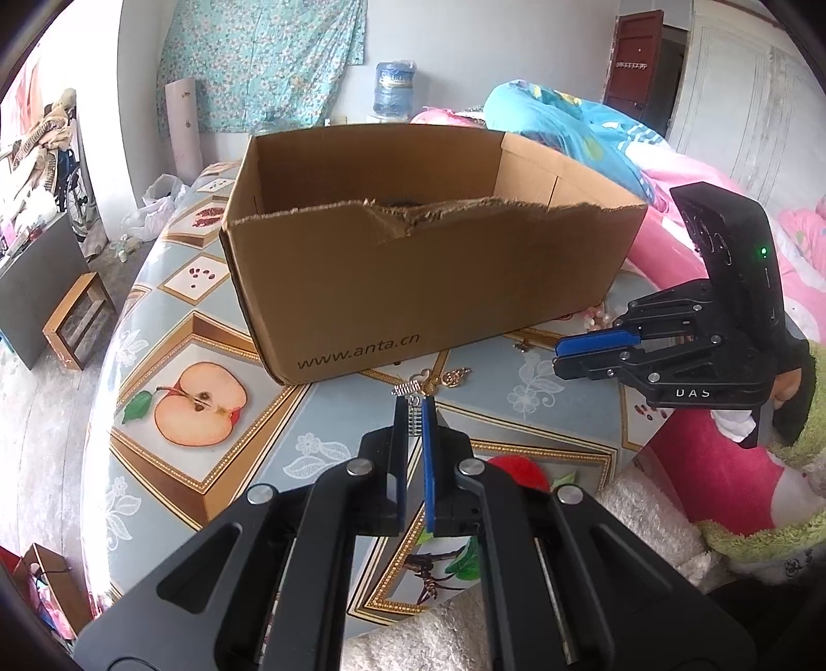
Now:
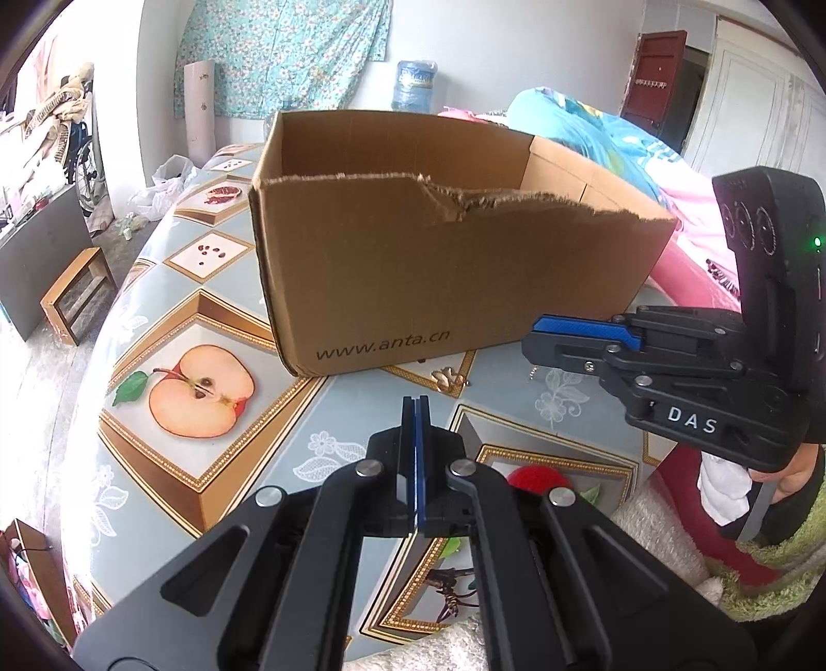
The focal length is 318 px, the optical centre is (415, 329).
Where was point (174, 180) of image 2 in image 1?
[164, 199]
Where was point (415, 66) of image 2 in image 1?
[394, 67]
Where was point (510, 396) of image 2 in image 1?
[482, 391]
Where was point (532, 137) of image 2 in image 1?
[503, 134]
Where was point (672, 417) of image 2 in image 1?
moved
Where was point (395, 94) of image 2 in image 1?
[376, 96]
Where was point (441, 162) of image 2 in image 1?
[410, 172]
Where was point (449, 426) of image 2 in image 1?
hidden
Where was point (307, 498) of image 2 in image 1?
on the gripper
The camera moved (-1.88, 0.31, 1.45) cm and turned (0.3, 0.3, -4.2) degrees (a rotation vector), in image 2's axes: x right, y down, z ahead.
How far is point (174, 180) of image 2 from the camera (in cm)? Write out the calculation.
Same point in image 1: (164, 199)
Lens distortion: too large to triangulate
Depth by eye ~ 111.9 cm
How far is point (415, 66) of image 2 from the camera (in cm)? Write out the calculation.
Same point in image 1: (394, 67)
Lens distortion: too large to triangulate
Depth by eye ~ 143.9 cm
